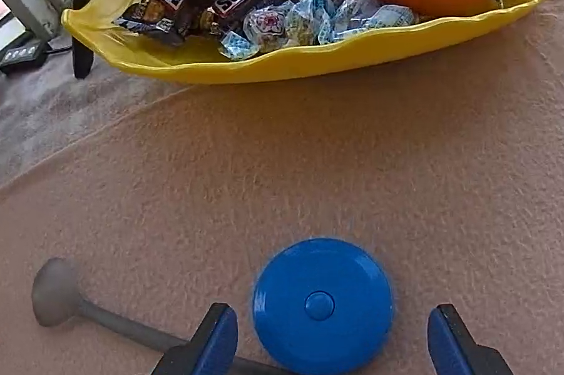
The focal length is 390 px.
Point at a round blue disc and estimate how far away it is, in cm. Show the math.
Pixel: (320, 297)
Endpoints: (253, 307), (392, 307)
Span in the image = 392 - 253 = 139 px
True span ~ 4.9 cm
Depth = focal length * true span / span in the image = 390 * 4.9 / 139 = 13.7 cm
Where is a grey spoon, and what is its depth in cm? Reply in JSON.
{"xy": [56, 294], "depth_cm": 15.2}
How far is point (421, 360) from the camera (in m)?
0.13
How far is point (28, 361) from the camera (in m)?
0.15
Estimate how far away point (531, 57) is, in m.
0.17
